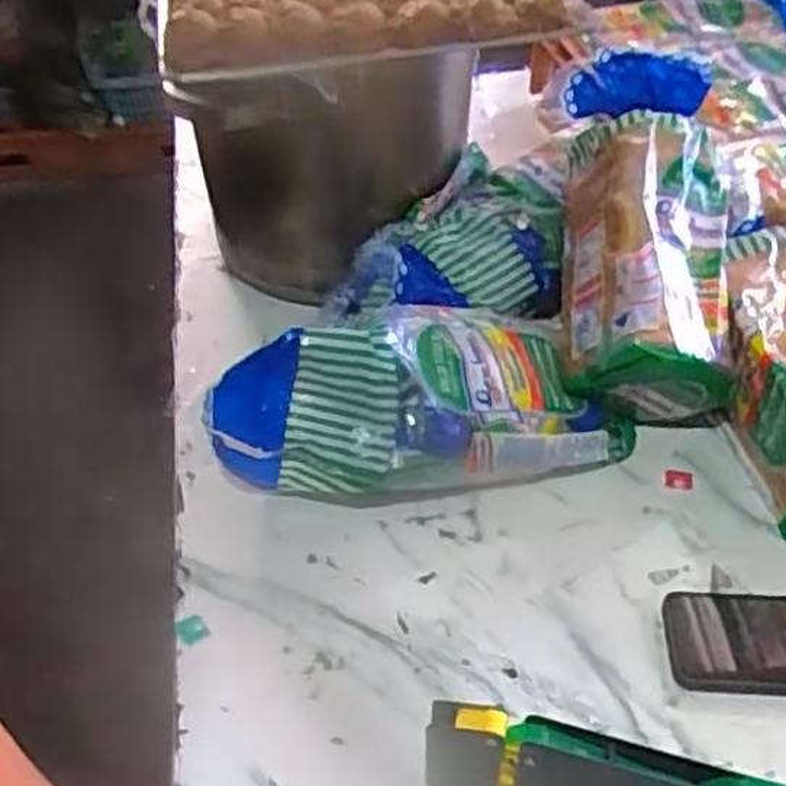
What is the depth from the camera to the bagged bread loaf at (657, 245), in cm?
80.6
